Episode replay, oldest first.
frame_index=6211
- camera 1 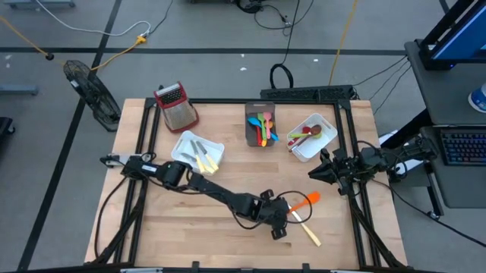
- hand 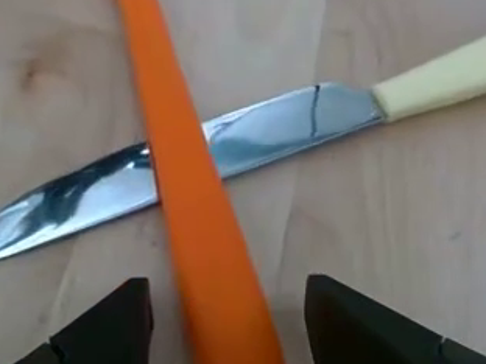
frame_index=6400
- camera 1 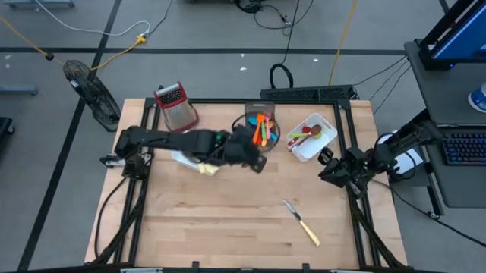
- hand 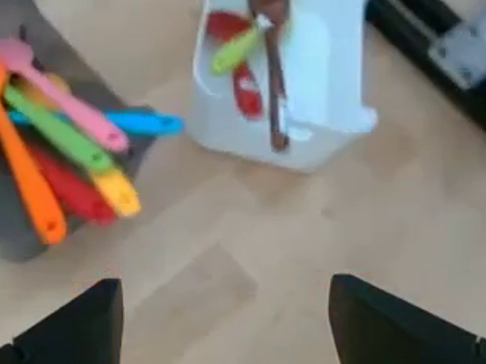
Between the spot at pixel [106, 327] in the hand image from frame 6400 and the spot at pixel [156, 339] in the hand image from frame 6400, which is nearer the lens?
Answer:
Pretty sure it's the spot at pixel [106, 327] in the hand image from frame 6400.
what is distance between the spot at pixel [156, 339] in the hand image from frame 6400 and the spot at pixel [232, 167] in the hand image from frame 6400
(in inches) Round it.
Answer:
They're about 6 inches apart.
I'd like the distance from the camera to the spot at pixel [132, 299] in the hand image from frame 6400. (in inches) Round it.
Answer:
Looks like 14 inches.
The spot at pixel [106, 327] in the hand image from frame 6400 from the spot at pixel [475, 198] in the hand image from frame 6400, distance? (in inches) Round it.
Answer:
approx 18 inches
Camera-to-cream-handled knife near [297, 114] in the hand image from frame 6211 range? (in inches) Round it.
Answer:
The depth is 5 inches.
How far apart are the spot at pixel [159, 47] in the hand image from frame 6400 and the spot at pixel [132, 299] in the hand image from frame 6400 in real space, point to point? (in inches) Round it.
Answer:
I'd say 9 inches.
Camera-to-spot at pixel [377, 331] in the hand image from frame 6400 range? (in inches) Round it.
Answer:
Its depth is about 3 inches.
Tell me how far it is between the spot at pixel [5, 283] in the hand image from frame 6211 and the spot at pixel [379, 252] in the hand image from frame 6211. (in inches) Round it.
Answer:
Close to 3 inches.
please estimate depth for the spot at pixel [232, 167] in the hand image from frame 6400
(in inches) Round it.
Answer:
About 17 inches.
